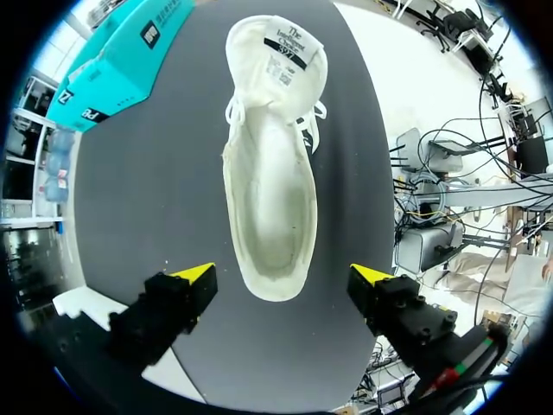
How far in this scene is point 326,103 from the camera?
0.239 meters

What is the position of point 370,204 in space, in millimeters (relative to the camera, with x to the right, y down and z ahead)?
(128, 2, 238)

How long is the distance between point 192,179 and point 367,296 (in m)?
0.245

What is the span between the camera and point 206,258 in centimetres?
23.2

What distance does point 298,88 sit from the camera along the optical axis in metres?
0.111

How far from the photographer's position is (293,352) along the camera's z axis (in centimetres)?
23.2

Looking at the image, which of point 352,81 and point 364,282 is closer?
point 364,282

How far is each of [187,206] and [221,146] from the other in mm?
96

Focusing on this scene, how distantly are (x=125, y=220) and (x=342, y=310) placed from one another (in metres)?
0.390

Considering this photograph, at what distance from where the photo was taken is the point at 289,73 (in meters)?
0.105

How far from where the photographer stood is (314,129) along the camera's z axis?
234 mm

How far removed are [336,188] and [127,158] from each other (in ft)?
1.161

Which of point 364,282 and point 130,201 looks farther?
point 130,201

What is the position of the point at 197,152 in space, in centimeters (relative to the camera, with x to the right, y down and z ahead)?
(-11.9, -7.2, 23.4)

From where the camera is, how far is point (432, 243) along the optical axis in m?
0.674

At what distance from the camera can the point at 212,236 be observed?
23.3 cm

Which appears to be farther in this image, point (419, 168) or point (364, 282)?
point (419, 168)
